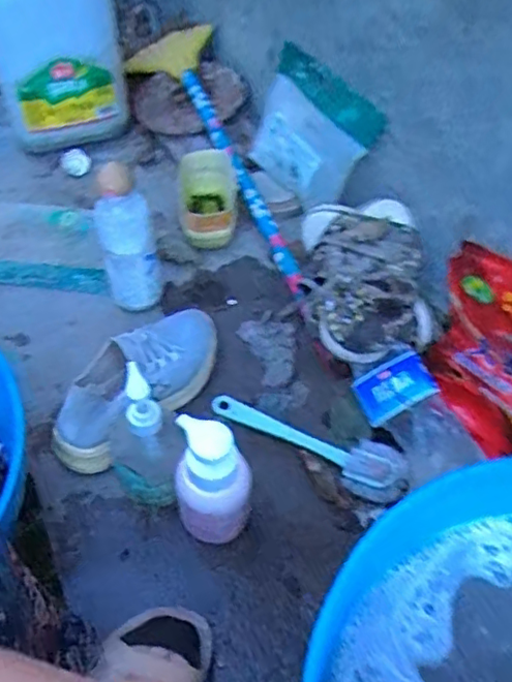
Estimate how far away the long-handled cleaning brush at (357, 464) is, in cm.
64.6
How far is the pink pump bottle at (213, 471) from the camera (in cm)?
55.8
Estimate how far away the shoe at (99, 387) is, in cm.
68.1
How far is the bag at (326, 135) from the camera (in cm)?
84.0
